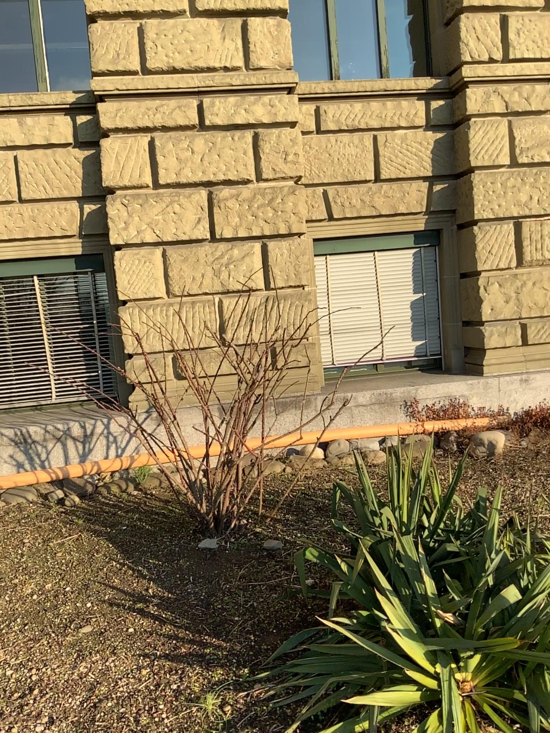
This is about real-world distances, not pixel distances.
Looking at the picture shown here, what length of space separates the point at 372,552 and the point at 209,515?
163cm

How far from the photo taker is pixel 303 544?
3.52m

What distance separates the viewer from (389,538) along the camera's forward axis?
2.41 metres

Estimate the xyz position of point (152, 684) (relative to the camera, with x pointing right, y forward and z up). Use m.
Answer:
(-0.48, 2.38, -1.27)

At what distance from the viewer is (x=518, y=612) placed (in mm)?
1898

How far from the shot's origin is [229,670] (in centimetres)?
242

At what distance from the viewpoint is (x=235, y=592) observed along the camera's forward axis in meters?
3.04

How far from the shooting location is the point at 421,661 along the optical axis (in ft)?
6.68

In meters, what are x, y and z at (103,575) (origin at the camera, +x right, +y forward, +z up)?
(-0.94, 3.34, -1.19)

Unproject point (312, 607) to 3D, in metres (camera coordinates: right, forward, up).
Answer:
(0.18, 2.85, -1.17)

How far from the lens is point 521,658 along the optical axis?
6.11ft

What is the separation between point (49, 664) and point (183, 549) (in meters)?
1.15

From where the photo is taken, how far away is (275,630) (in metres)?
2.70

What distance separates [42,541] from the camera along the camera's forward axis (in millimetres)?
3918
